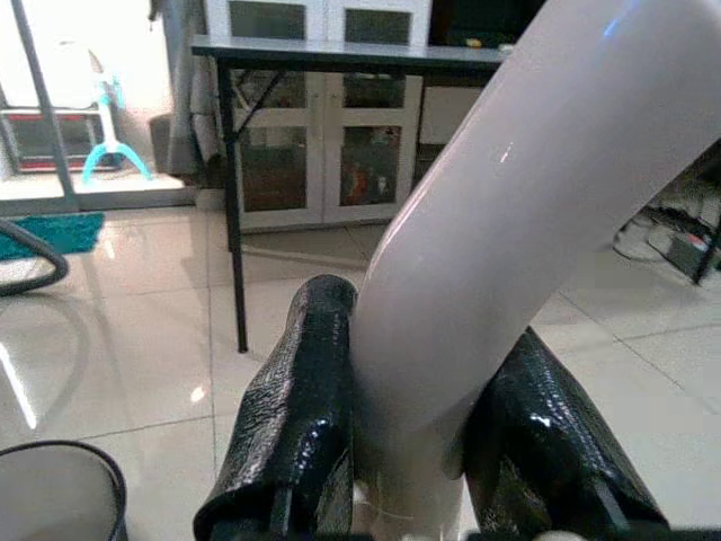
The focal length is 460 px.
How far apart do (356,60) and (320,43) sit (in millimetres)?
265

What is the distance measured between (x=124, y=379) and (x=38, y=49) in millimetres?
1148

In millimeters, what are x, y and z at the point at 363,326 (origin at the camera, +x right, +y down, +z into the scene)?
(1, 9, 64)

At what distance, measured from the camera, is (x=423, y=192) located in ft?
0.204

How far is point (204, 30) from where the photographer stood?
1.436 metres

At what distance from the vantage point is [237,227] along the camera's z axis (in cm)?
91.2

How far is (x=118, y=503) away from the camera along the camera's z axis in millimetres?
510

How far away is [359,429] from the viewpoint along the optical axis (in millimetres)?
67

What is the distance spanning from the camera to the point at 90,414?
86.7 centimetres

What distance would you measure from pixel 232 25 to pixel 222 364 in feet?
2.891

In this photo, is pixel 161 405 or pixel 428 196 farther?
pixel 161 405

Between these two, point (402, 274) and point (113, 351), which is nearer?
point (402, 274)

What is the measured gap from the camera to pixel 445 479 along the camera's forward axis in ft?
0.241

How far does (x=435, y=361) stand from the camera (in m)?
0.060

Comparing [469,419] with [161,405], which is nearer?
[469,419]

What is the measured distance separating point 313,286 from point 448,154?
0.033 metres

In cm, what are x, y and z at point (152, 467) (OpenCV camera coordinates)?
(-35.5, 35.2, 78.8)
